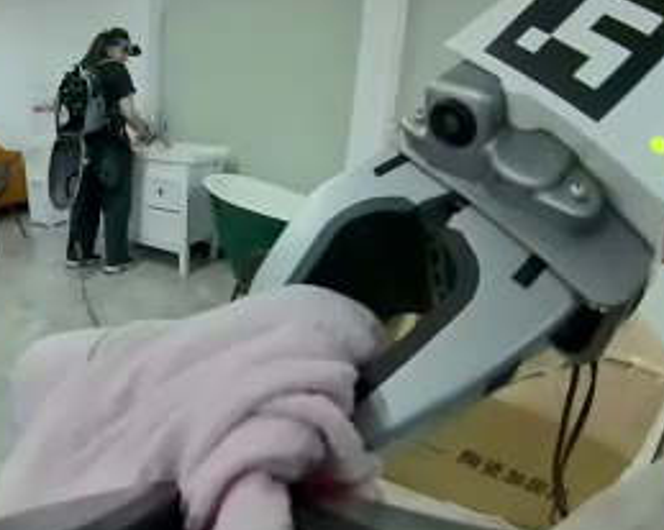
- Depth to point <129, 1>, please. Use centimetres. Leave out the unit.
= 244.4
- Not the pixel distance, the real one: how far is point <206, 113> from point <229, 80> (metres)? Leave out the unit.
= 0.310
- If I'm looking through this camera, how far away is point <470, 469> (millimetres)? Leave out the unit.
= 1124
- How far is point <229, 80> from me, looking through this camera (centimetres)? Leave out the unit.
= 261.4
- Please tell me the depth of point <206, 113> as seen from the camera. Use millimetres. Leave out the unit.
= 2729
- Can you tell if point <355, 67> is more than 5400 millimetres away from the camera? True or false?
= false
